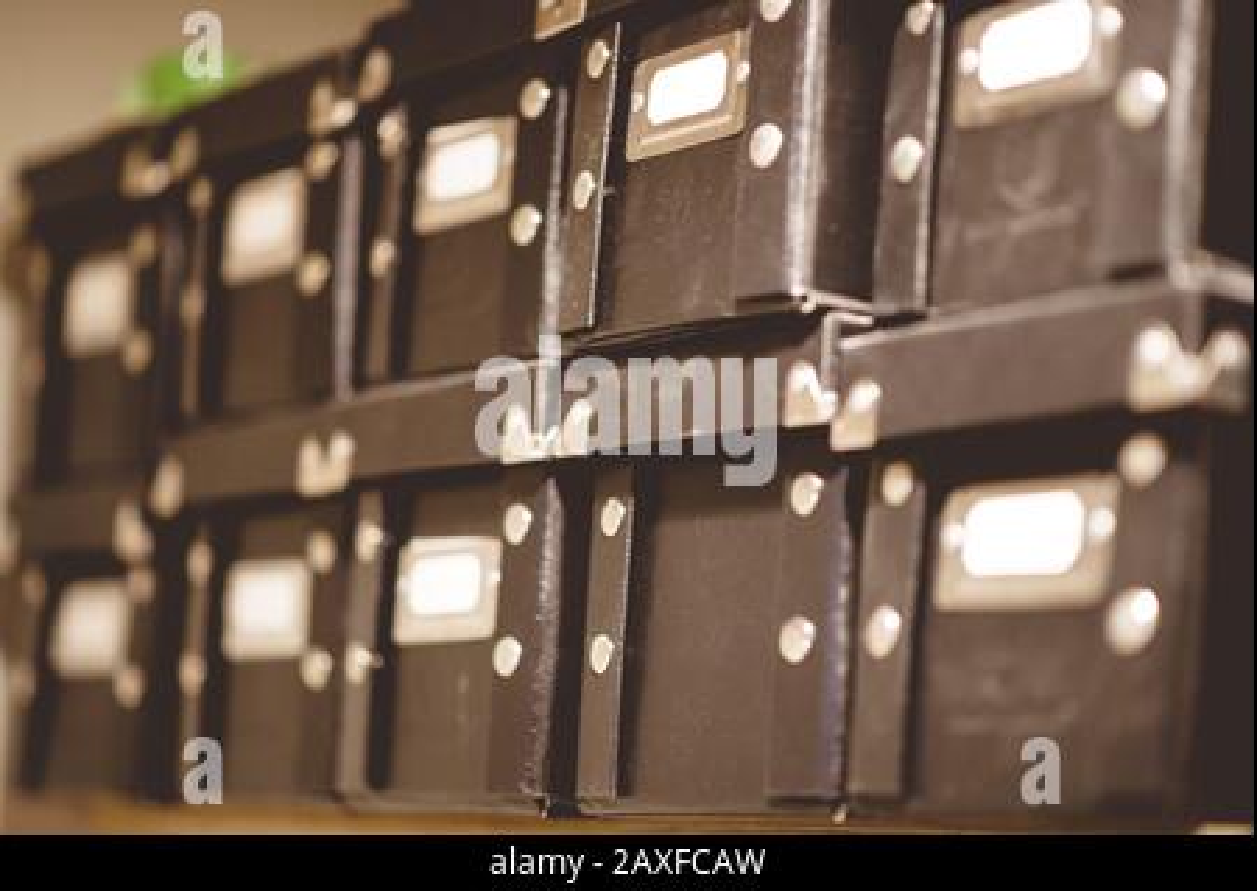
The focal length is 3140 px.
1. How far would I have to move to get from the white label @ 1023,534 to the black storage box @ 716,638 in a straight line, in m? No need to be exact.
I get 0.14 m.
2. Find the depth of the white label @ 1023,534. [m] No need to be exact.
That's 0.98 m.
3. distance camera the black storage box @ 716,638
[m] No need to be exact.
I'd say 1.08 m.
